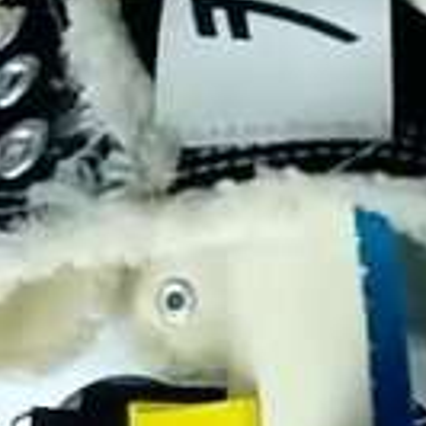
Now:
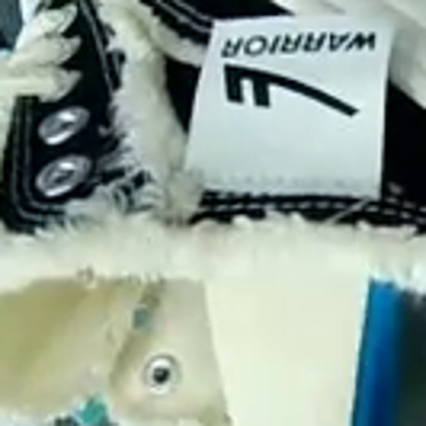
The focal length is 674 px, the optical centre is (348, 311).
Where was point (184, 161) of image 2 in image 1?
[153, 115]
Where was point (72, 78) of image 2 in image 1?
[15, 17]
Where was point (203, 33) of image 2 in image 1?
out of view
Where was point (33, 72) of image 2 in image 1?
out of view
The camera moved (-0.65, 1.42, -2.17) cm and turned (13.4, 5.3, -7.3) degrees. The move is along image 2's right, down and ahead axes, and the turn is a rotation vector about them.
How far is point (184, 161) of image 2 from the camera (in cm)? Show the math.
Match in image 1: (153, 115)
Lens distortion: too large to triangulate
Estimated depth ≈ 11.5 cm
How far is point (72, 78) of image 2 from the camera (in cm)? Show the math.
Match in image 1: (15, 17)
Lens distortion: too large to triangulate
Estimated depth ≈ 13.9 cm
